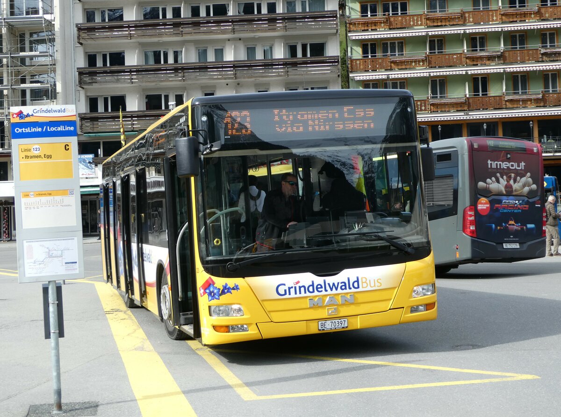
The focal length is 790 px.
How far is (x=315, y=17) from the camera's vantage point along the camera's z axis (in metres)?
53.9

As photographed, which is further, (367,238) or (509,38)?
(509,38)

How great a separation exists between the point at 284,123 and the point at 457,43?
159 ft

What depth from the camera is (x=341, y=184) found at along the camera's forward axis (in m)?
8.15

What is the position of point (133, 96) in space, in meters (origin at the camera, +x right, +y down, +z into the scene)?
(-10.24, -7.81, 54.84)

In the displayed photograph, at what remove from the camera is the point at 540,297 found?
12922 mm

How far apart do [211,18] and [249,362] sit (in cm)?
4819

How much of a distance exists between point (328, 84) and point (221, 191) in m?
47.8

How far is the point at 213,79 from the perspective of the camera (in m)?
54.3

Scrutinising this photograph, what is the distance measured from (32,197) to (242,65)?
48.5 metres

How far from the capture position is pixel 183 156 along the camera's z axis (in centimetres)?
770

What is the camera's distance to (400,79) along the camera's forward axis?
177 feet

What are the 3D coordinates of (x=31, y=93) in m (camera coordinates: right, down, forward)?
(-17.68, -8.17, 55.94)

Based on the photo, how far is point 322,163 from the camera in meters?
8.16

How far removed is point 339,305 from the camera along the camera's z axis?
26.6ft

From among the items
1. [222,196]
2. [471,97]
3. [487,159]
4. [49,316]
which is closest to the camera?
[49,316]

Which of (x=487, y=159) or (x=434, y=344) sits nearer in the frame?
(x=434, y=344)

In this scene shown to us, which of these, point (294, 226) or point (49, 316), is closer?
point (49, 316)

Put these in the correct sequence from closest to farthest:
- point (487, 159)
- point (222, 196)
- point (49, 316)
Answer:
point (49, 316) < point (222, 196) < point (487, 159)

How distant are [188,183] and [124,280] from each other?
5711mm

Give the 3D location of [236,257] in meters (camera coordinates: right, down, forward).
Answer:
(-0.44, 0.50, 7.91)

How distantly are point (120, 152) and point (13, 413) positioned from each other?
299 inches

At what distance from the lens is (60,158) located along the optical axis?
6.45 m
